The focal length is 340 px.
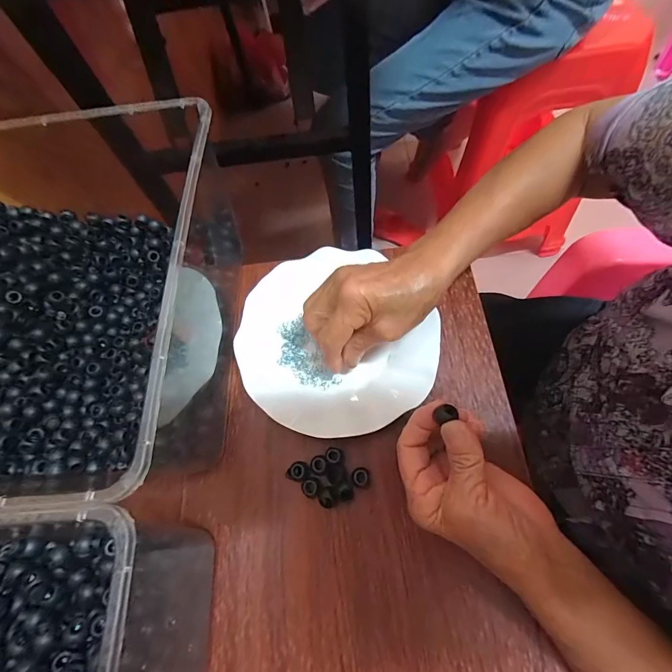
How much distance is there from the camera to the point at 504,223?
278 millimetres

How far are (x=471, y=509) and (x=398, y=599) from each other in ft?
0.342

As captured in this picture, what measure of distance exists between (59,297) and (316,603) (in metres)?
0.357

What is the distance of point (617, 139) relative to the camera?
249mm

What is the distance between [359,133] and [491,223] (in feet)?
1.146

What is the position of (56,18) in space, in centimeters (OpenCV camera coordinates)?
(-30.8, -34.9, 37.6)

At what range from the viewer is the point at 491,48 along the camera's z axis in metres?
0.501

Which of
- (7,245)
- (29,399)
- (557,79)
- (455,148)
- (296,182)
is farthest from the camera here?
(296,182)

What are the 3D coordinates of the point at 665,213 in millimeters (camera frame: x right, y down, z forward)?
(234, -88, 242)

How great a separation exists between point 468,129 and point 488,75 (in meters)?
0.339

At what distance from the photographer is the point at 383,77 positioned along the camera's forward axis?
1.754 feet

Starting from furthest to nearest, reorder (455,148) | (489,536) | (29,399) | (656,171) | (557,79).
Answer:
1. (455,148)
2. (557,79)
3. (29,399)
4. (656,171)
5. (489,536)

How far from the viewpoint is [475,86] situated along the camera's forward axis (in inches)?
21.33

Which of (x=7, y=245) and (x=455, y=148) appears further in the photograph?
(x=455, y=148)

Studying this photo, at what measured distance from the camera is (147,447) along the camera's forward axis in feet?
0.549

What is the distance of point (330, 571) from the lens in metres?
0.260

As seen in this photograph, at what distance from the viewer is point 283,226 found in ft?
3.862

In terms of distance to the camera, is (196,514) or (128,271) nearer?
(196,514)

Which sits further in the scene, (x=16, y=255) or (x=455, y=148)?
(x=455, y=148)

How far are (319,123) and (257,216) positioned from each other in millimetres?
726

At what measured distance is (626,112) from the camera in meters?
0.245

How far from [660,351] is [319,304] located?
0.237 meters

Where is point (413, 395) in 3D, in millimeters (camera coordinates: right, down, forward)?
(65, 50, 286)
